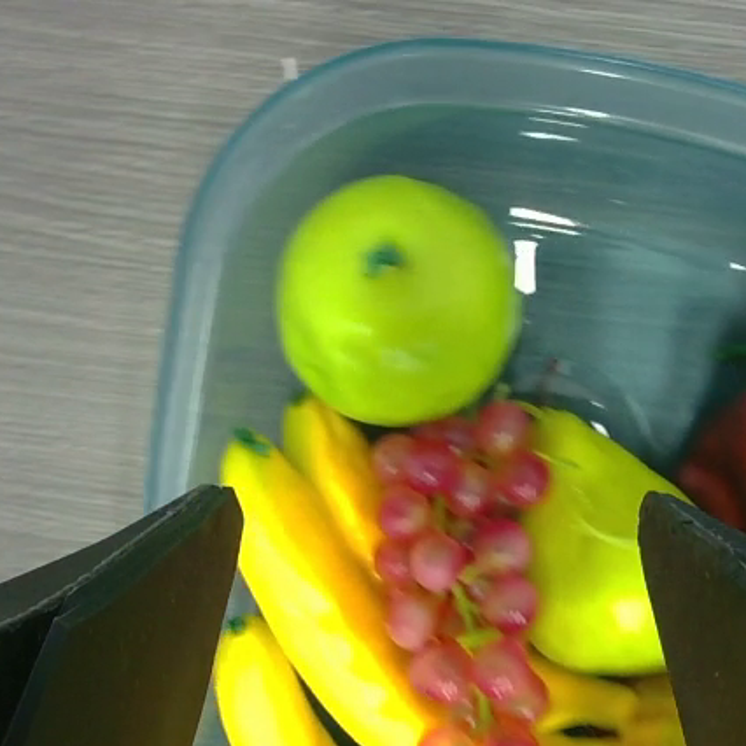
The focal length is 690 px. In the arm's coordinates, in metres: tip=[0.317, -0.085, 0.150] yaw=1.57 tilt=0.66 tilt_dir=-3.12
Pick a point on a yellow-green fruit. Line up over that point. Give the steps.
Yellow-green fruit: pixel (599, 561)
Spot straight below the gripper: (443, 425)
Offset right in the image ~ 0.049 m
Offset up in the image ~ -0.038 m
Image right, in the arm's axes = (cos(yaw), sin(yaw)) = (cos(1.57), sin(1.57)) = (0.001, 1.000)
Image up, in the arm's axes = (-sin(yaw), cos(yaw)) = (-1.000, 0.001)
Move = offset right * image right + offset up * image up = 0.049 * (0.001, 1.000) + (-0.038) * (-1.000, 0.001) = (0.038, 0.049) m
Goal = tip + move = (0.317, -0.085) + (0.038, 0.049) = (0.355, -0.036) m
Length of the move = sqrt(0.038**2 + 0.049**2) = 0.062 m
Already lined up (within 0.02 m)? 0.062 >= 0.02, so no
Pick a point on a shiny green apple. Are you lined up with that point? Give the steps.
Shiny green apple: pixel (396, 298)
Spot straight below the gripper: (443, 425)
Offset right in the image ~ -0.013 m
Offset up in the image ~ 0.042 m
Image right, in the arm's axes = (cos(yaw), sin(yaw)) = (cos(1.57), sin(1.57)) = (0.001, 1.000)
Image up, in the arm's axes = (-sin(yaw), cos(yaw)) = (-1.000, 0.001)
Move = offset right * image right + offset up * image up = -0.013 * (0.001, 1.000) + 0.042 * (-1.000, 0.001) = (-0.042, -0.013) m
Goal = tip + move = (0.317, -0.085) + (-0.042, -0.013) = (0.275, -0.098) m
Length of the move = sqrt((-0.042)**2 + (-0.013)**2) = 0.044 m
Lined up (within 0.02 m)? 0.044 >= 0.02, so no
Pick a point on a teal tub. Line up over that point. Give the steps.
Teal tub: pixel (207, 228)
Spot straight below the gripper: (443, 425)
Offset right in the image ~ -0.067 m
Offset up in the image ~ 0.062 m
Image right, in the arm's axes = (cos(yaw), sin(yaw)) = (cos(1.57), sin(1.57)) = (0.001, 1.000)
Image up, in the arm's axes = (-sin(yaw), cos(yaw)) = (-1.000, 0.001)
Move = offset right * image right + offset up * image up = -0.067 * (0.001, 1.000) + 0.062 * (-1.000, 0.001) = (-0.062, -0.067) m
Goal = tip + move = (0.317, -0.085) + (-0.062, -0.067) = (0.255, -0.152) m
Length of the move = sqrt((-0.062)**2 + (-0.067)**2) = 0.091 m
Already lined up (within 0.02 m)? 0.091 >= 0.02, so no
